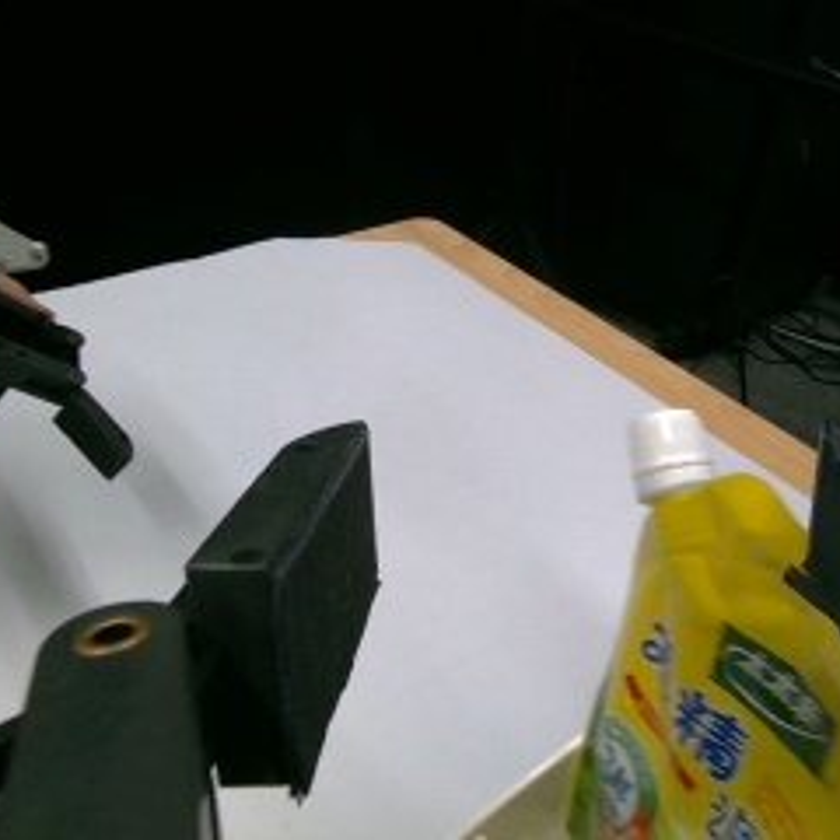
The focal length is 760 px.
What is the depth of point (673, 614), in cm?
19.8
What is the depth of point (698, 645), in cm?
18.5
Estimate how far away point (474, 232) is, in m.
1.753
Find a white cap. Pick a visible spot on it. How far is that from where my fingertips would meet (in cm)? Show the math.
Where the fingertips would meet: pixel (587, 464), depth ≈ 11.2 cm
White cap: pixel (670, 446), depth ≈ 19.4 cm
Ahead = object depth - fingertip depth = 19.4 - 11.2 = 8.2 cm
Right of the fingertips ≈ 2.8 cm
Down from the fingertips ≈ 0.0 cm
Straight-line distance = √(ahead² + right² + down²) = √(8.2² + 2.8² + 0.0²) = 8.7 cm
